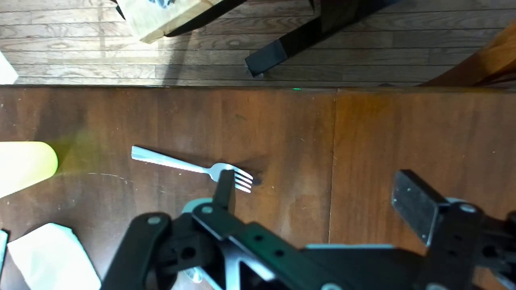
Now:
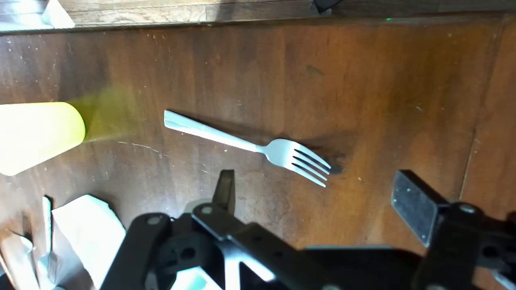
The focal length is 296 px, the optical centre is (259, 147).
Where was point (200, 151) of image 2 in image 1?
[159, 176]
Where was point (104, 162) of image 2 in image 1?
[72, 191]
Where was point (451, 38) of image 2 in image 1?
[313, 100]
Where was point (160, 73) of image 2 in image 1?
[130, 119]
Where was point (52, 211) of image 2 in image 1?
[8, 244]
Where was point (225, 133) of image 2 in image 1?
[180, 161]
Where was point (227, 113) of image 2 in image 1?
[182, 146]
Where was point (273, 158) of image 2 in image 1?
[215, 177]
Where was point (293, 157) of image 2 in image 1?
hidden
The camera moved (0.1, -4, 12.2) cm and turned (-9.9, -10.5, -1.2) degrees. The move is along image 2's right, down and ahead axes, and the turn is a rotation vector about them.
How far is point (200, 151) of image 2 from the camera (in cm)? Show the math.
Same point in image 1: (159, 176)
Lens distortion: small
With the camera's turn undone = (159, 176) rotated by (9.9, 10.5, 1.2) degrees = (217, 123)
Disparity in y = 123 − 151 = -28 px
Pixels from centre = 123 − 147 = -24 px
Depth = (focal length × move down − pixels from centre × move ahead) / disparity = (296 × (-4) − (-24) × 12.2) / (-28) = (-1184 − (-292.8)) / (-28) = -891.2 / (-28) = 31.8 cm
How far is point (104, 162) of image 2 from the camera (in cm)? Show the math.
Same point in image 1: (72, 191)
Lens distortion: small
With the camera's turn undone = (72, 191) rotated by (9.9, 10.5, 1.2) degrees = (142, 135)
Disparity in x = 142 − 104 = 38 px
Pixels from centre = 142 − 259 = -117 px
Depth = (focal length × move right − pixels from centre × move ahead) / disparity = (296 × 0.1 − (-117) × 12.2) / 38 = (29.6 − (-1427.4)) / 38 = 1457 / 38 = 38.3 cm
